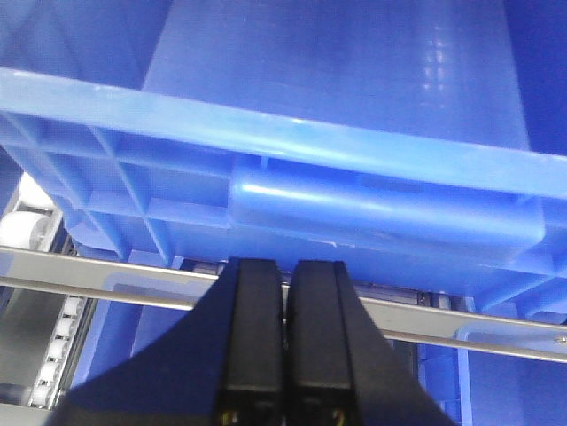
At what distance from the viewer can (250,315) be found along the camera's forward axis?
0.310 feet

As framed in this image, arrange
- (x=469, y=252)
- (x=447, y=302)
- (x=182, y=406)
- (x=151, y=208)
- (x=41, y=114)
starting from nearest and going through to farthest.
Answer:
1. (x=182, y=406)
2. (x=41, y=114)
3. (x=469, y=252)
4. (x=151, y=208)
5. (x=447, y=302)

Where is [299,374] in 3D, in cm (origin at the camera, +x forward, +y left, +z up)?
(7.7, -0.5, -3.2)

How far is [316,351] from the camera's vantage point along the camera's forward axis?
0.274ft

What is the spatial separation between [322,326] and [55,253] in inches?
9.30

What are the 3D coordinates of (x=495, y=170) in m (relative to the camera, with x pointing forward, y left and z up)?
(0.140, -0.070, 0.007)

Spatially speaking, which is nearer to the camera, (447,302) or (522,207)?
(522,207)

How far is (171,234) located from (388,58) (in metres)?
0.247

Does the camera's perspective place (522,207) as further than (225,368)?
Yes

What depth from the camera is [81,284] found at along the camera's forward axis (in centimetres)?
32.4

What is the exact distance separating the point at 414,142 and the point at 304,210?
0.044 metres

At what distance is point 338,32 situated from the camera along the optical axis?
390 mm

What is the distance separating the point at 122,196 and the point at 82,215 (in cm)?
5.9

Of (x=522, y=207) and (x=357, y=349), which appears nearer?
(x=357, y=349)

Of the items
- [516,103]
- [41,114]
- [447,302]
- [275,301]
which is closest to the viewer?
[275,301]

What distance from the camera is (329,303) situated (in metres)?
0.100

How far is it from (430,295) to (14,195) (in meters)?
0.293

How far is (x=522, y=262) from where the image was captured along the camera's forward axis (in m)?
0.211

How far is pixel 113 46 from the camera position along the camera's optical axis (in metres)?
0.289

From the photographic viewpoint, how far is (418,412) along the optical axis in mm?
69

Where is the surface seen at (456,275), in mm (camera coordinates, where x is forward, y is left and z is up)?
(254, -106, -47)

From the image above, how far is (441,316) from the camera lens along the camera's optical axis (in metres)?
0.278
